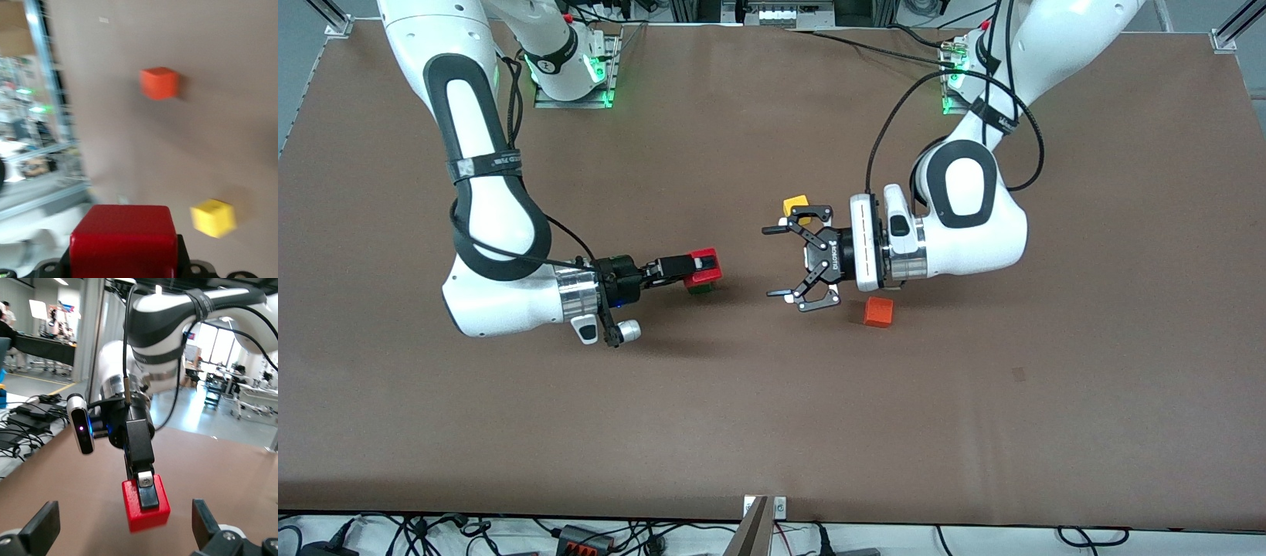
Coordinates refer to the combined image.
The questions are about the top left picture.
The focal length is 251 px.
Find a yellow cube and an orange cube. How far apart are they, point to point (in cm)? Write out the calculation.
Yellow cube: at (213, 218), depth ≈ 44.8 cm
Orange cube: at (159, 83), depth ≈ 47.6 cm
Difference in the image plane ≈ 26.8 cm
Depth difference = 47.6 - 44.8 = 2.8 cm
Straight-line distance = √(difference in the image plane² + depth difference²) = √(26.8² + 2.8²) = 26.9 cm
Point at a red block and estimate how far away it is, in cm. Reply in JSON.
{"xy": [123, 255], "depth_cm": 11.8}
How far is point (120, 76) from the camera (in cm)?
71.5
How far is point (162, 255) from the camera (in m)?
0.12
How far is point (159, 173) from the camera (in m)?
0.68
